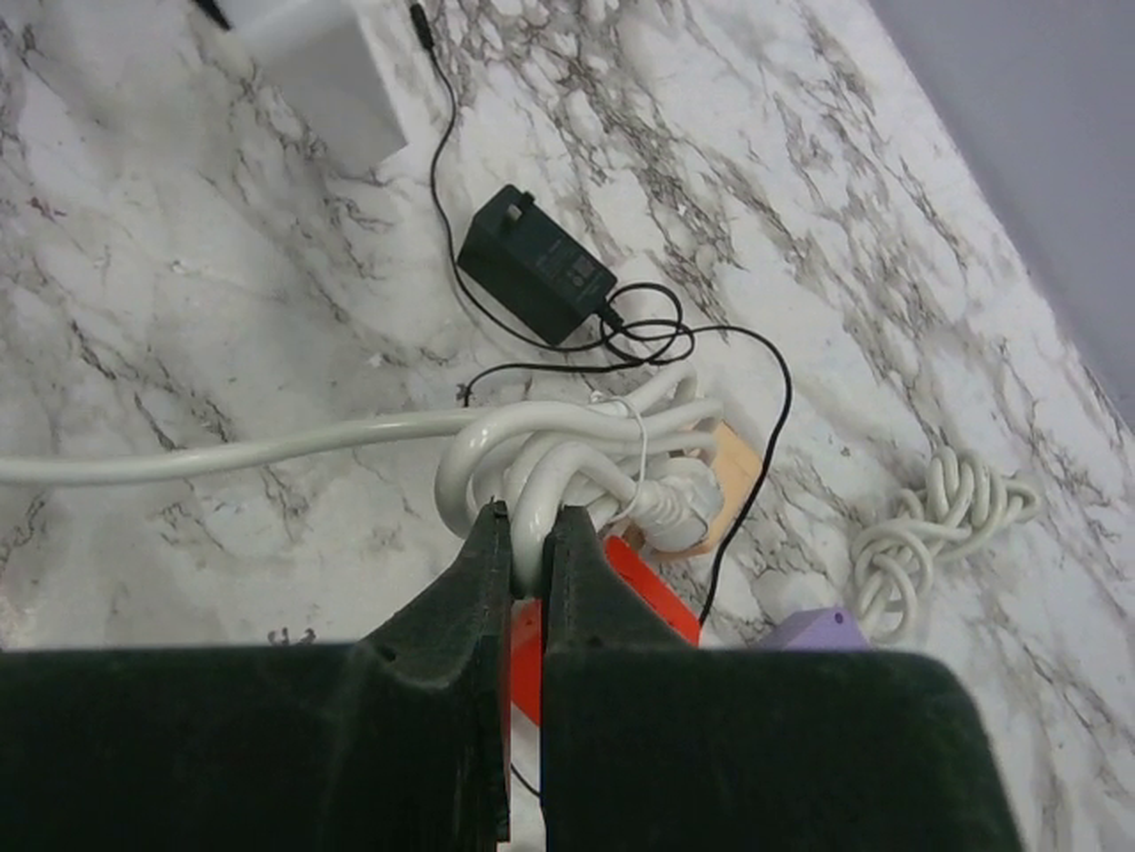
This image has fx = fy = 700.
Measuring each object's horizontal distance from the right edge of the image, which is farther, the black adapter plug or the purple power strip? Format: JSON

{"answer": "the black adapter plug"}

If something is placed just left of the purple power strip in the picture, is it on the side of the purple power strip that faces the black adapter plug? Format: JSON

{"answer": "yes"}

If you crop this photo from the top edge downward, is the purple power strip the last of the two to be cut away, compared with the black adapter plug? Format: JSON

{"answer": "yes"}

